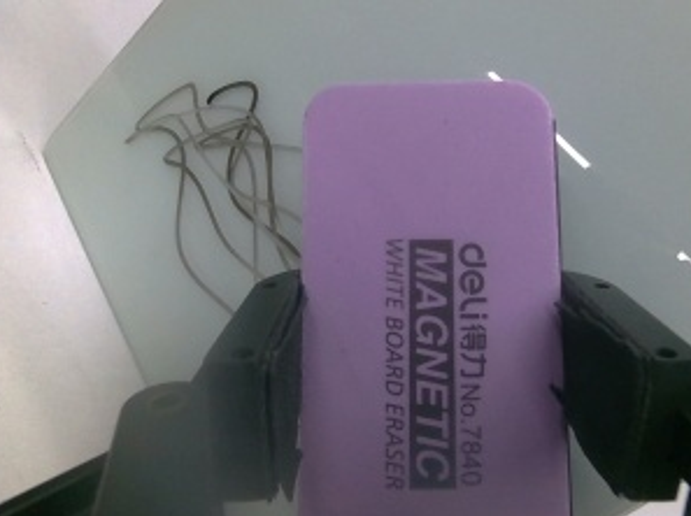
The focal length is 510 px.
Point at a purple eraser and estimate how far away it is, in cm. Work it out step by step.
Pixel: (436, 435)
Edge pixels: (306, 325), (557, 318)
Apparent span = sqrt((557 - 306)^2 + (325 - 318)^2) = 251 px
Actual span: about 4.1 cm
Depth = focal length * actual span / apparent span = 510 * 4.1 / 251 = 8.3 cm
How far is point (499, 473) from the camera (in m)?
0.078
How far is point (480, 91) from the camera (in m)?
0.088
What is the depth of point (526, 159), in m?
0.086
